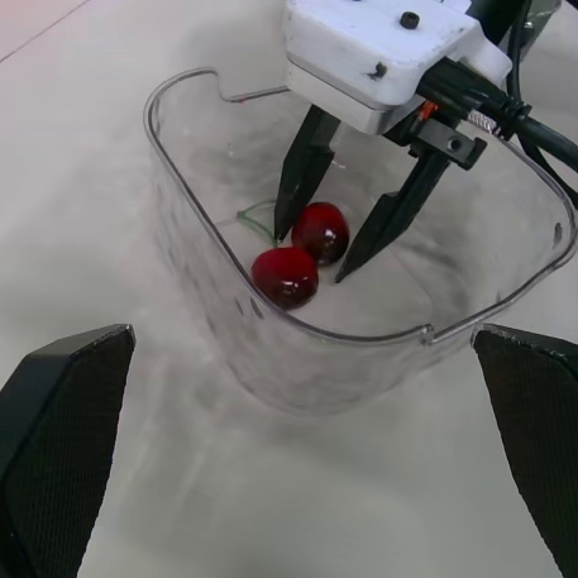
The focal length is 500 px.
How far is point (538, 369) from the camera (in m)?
0.081
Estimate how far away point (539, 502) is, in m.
0.078
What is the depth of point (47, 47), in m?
0.339
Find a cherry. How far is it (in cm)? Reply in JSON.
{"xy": [285, 272], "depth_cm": 22.9}
